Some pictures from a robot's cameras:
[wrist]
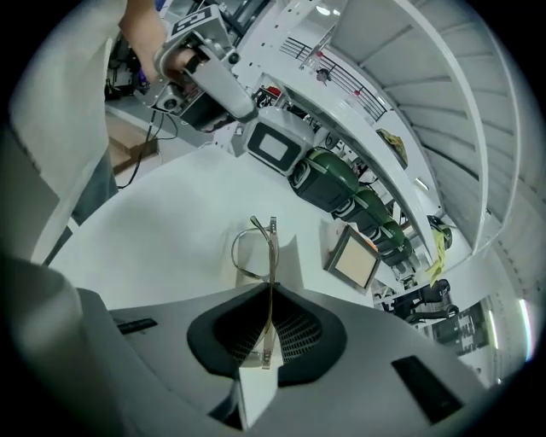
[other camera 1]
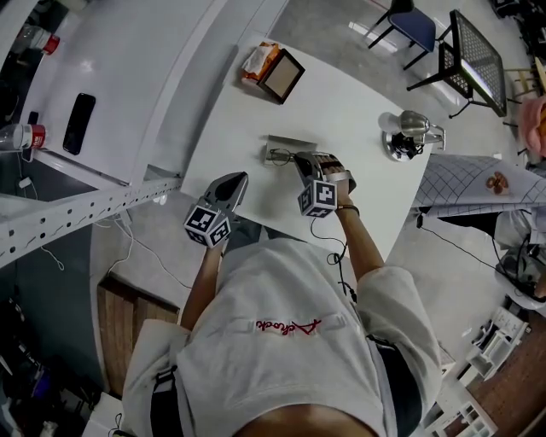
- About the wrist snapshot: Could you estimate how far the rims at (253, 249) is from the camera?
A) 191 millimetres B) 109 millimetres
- A
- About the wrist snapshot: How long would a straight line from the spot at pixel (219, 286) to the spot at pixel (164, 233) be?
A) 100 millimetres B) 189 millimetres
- A
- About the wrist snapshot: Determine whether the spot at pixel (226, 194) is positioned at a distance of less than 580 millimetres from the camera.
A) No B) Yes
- B
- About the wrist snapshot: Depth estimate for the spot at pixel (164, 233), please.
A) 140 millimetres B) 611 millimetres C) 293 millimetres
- A
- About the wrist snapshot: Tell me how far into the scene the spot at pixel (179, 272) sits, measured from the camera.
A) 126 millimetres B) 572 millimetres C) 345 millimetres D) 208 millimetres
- A
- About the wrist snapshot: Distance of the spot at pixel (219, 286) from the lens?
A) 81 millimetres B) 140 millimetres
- B
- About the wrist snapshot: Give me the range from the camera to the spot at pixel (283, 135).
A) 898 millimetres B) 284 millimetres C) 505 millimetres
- C
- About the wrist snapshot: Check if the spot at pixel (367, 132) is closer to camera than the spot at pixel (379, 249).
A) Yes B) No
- A
